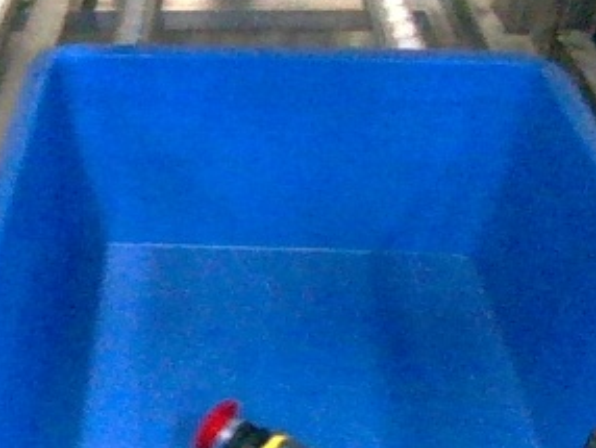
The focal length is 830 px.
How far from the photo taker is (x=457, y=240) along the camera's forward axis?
667 mm

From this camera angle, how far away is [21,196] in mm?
456

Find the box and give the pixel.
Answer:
(9, 440)

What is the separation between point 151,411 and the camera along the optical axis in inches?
20.52

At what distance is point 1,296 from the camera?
1.321 ft

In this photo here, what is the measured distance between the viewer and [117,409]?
51.9 cm

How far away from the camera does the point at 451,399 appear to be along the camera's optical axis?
1.833 feet

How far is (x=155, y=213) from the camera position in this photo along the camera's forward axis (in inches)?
25.15

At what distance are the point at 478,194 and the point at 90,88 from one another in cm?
29.7

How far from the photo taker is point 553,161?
1.878 ft

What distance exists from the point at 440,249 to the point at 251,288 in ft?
0.504

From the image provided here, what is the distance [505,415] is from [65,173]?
0.330 metres

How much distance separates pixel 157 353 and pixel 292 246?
0.150 m

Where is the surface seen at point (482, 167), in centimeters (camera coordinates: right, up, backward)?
(13.1, 4.0, -63.8)

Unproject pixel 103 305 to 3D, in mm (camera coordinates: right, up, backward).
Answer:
(-143, -60, -598)
